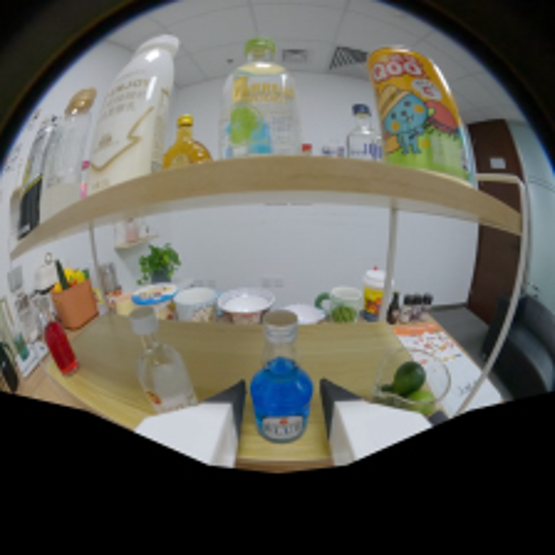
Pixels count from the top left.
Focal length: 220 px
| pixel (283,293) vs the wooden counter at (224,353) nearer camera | The wooden counter at (224,353). |
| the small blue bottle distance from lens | 4.4 in. |
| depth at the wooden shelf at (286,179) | 2.2 in. |
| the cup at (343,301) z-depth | 21.2 in. |
